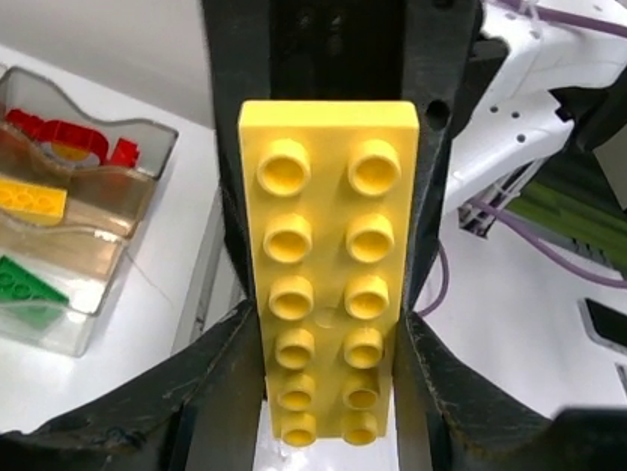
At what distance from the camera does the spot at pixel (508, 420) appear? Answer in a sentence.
The depth is 76 mm.
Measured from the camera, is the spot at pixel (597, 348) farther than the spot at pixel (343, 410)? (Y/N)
Y
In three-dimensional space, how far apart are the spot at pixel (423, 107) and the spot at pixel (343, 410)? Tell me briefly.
~93 mm
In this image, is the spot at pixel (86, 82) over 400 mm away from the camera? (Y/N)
Y
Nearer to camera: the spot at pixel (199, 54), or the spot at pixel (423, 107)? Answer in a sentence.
I'd say the spot at pixel (423, 107).
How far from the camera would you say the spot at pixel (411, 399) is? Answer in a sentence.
The camera is 105 mm from the spot at pixel (411, 399).
